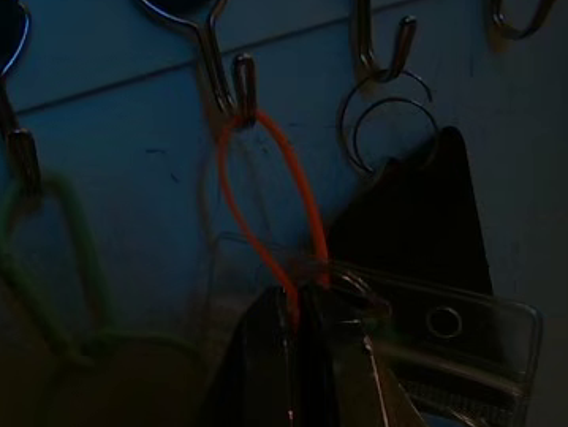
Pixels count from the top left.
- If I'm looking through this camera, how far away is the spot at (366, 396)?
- 78 mm
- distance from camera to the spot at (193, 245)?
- 133 mm
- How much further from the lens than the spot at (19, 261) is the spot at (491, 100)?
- 51 mm
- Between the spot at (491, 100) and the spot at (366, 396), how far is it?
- 111 mm
